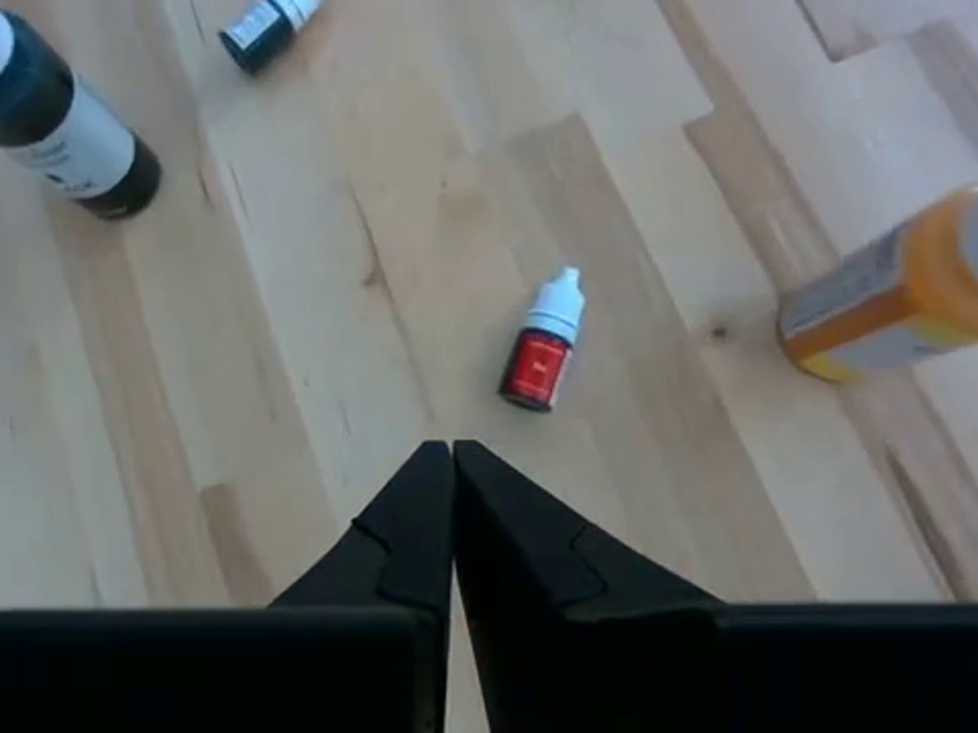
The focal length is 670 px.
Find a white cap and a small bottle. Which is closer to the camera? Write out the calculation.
White cap: pixel (559, 306), depth ≈ 21.5 cm
Small bottle: pixel (944, 288), depth ≈ 14.6 cm
Compare the depths: 14.6 < 21.5
Closer: small bottle
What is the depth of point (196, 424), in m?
0.242
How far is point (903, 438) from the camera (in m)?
0.209
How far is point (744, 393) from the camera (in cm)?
21.8
